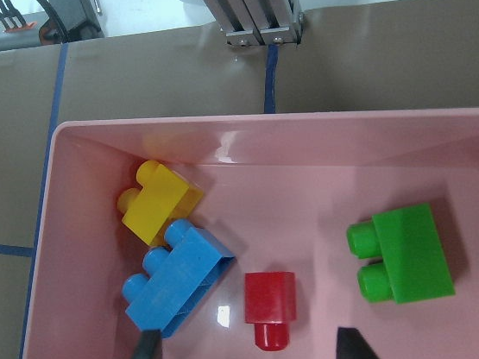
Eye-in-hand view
Operator: you're the gripper. is the red block located at (x=269, y=290) less than 10 cm from your fingertips? Yes or no?
Robot: No.
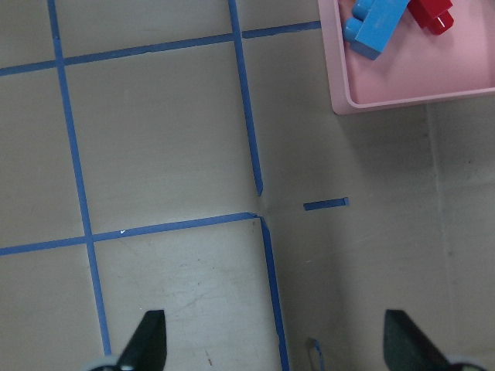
Operator: you're the gripper. is the red block located at (x=430, y=13) less than 100 cm from your fingertips? Yes or no?
Robot: Yes.
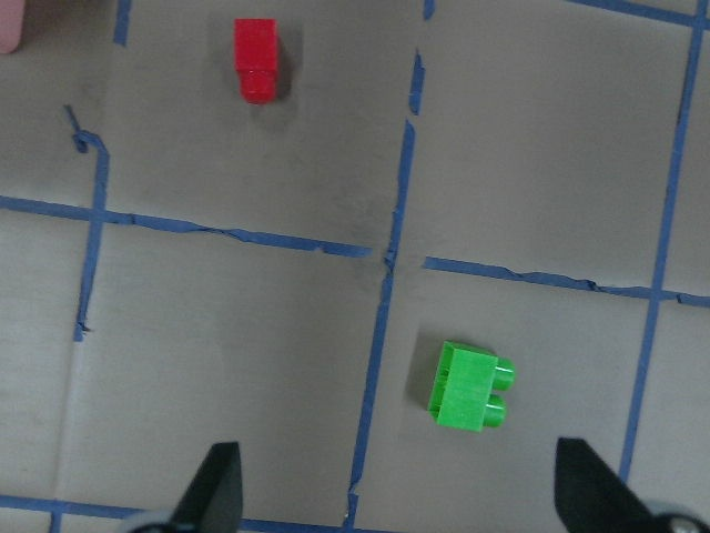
Operator: you're the gripper. is the red block located at (x=255, y=33) less than 70 cm from your fingertips? Yes or no?
Robot: Yes.
